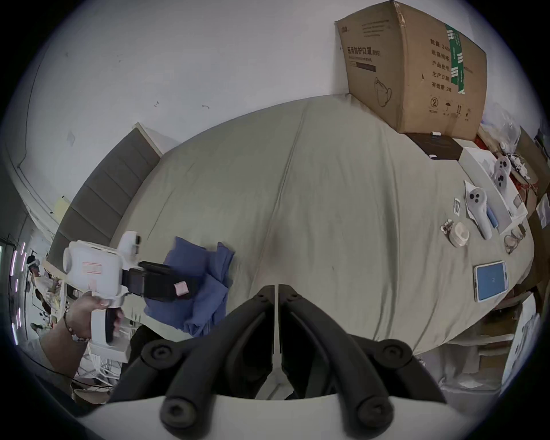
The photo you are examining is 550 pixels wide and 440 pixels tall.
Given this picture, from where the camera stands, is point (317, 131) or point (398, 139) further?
point (317, 131)

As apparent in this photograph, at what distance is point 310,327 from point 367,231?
0.869 ft

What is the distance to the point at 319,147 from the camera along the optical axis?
1.500 feet

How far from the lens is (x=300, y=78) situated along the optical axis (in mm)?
722

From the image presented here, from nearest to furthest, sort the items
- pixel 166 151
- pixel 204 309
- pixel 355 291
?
pixel 355 291 → pixel 204 309 → pixel 166 151

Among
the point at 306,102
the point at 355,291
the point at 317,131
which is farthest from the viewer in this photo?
the point at 306,102

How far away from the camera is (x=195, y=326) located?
0.245 m

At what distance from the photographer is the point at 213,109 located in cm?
88.0

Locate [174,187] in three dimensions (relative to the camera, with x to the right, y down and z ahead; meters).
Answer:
(-0.436, -0.143, 0.610)

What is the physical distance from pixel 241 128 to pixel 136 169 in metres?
0.836

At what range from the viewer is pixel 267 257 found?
306 millimetres

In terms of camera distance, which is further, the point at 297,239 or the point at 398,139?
the point at 398,139

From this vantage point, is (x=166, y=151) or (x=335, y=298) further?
(x=166, y=151)

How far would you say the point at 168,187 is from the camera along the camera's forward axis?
2.078 feet

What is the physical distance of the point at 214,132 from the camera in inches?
34.57

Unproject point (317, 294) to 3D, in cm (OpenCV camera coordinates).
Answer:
(7.0, 12.2, 24.2)

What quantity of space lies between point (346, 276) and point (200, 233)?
353mm

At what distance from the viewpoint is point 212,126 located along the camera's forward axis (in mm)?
983

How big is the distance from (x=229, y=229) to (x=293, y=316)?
0.327 metres

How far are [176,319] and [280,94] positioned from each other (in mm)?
1150

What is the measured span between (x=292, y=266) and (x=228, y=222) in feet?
0.641

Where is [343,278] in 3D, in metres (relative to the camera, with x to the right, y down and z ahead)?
(0.113, 0.097, 0.243)

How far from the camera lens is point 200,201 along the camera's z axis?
0.477 meters
